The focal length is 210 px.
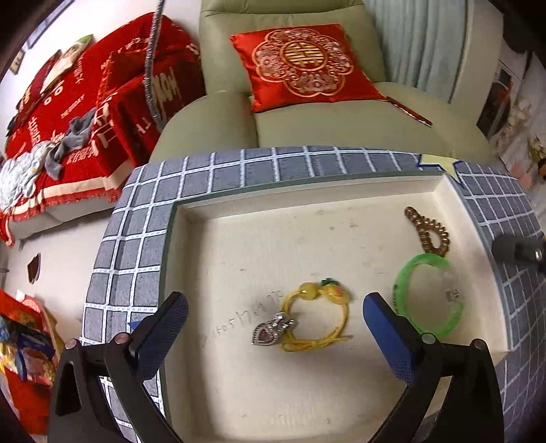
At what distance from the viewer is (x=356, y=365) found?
4.85 inches

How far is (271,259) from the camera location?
6.81 inches

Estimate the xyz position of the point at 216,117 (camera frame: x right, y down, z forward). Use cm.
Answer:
(-14.0, -27.6, 43.4)

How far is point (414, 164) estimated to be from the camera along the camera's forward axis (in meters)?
0.227

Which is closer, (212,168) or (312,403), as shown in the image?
(312,403)

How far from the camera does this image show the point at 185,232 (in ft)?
0.605

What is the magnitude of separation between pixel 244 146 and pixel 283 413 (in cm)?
41.6

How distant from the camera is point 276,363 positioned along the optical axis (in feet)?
0.428

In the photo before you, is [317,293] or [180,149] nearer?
[317,293]

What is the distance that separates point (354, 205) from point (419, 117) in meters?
0.477

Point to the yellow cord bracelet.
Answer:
(317, 320)

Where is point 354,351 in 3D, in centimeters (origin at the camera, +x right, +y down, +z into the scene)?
(5.8, 8.7, 12.9)

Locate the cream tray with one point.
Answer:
(341,409)

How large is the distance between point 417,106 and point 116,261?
819mm

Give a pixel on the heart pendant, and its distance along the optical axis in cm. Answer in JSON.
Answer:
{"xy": [270, 332], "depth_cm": 13.7}

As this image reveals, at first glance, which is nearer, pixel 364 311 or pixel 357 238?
pixel 364 311

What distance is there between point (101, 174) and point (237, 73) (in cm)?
62.2

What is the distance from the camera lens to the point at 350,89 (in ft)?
1.599

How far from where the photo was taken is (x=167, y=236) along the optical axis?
0.517 ft

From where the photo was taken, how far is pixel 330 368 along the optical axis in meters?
0.124
